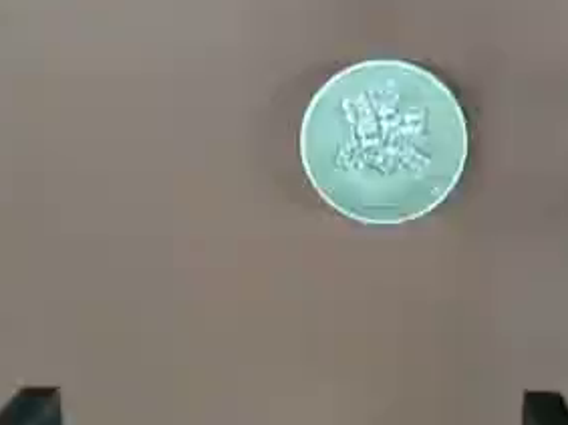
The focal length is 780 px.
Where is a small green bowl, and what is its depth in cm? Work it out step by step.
Location: (383, 144)
Endpoints: (299, 142), (468, 142)
Apparent size = 468 − 299 = 169 px
Physical size ≈ 12.9 cm
Depth = focal length × physical size / apparent size = 780 × 12.9 / 169 = 59.5 cm
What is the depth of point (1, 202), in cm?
64.2
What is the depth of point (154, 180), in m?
0.632
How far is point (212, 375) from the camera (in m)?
0.660
